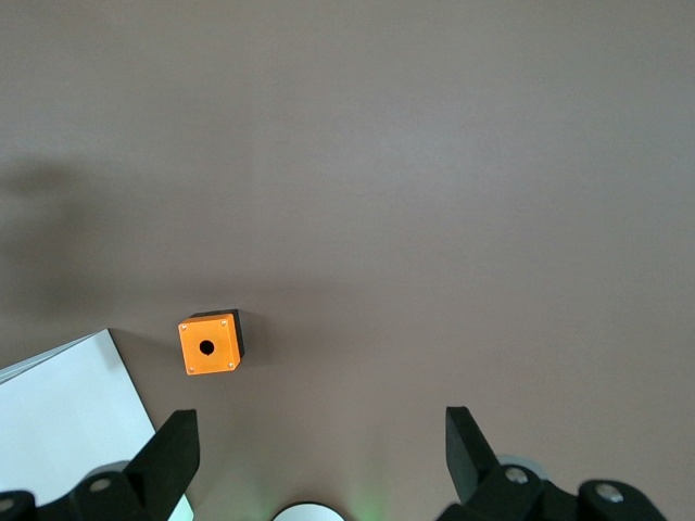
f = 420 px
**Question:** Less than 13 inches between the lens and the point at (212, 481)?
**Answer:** no

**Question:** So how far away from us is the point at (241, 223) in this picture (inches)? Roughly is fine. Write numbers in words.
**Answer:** twenty-five inches

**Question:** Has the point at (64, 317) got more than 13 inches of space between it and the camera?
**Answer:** yes

